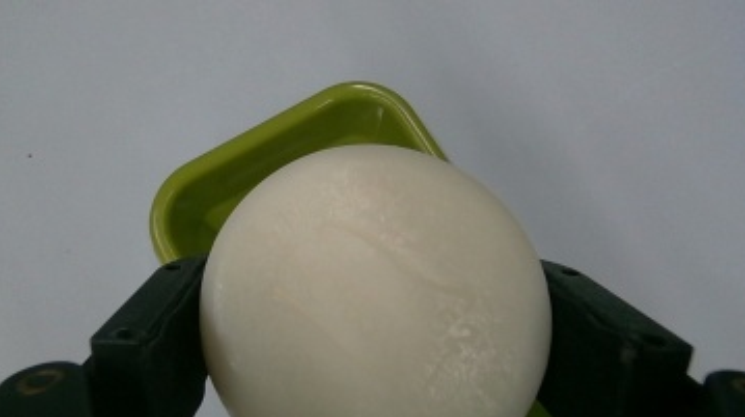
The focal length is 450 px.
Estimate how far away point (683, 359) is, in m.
0.06
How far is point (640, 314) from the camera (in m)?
0.07
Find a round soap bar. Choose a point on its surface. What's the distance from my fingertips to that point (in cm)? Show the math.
Where the fingertips would meet: pixel (354, 275), depth ≈ 11.2 cm
Round soap bar: pixel (376, 316), depth ≈ 7.0 cm
Forward = object depth - fingertip depth = 7.0 - 11.2 = -4.2 cm
Right of the fingertips ≈ 0.0 cm
Down from the fingertips ≈ 0.4 cm
Total distance = sqrt(forward^2 + right^2 + down^2) = sqrt((-4.2)^2 + 0.0^2 + 0.4^2) = 4.2 cm
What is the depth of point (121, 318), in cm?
7.1
